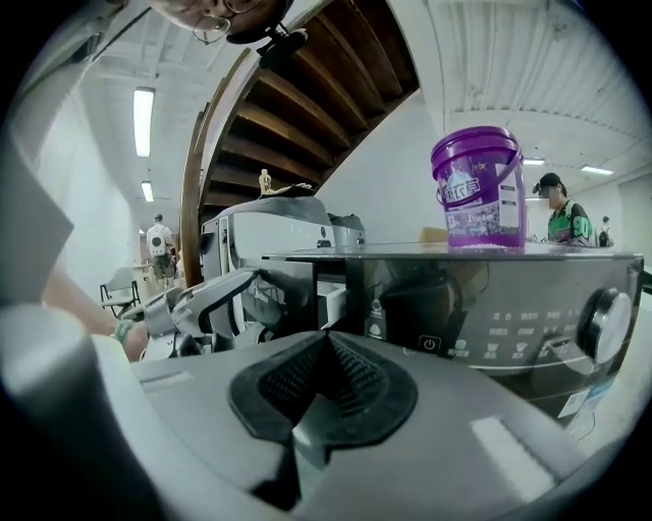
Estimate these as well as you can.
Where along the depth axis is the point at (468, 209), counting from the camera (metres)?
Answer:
0.17 metres.
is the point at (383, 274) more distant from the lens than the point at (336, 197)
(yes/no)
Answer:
No.
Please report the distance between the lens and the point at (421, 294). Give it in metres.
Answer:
0.11 metres.
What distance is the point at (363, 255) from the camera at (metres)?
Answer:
0.14 metres.
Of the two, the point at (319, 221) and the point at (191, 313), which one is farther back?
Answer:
The point at (319, 221).
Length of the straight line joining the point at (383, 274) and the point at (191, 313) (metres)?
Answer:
0.20 metres.
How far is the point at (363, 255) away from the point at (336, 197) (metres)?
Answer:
1.70 metres.
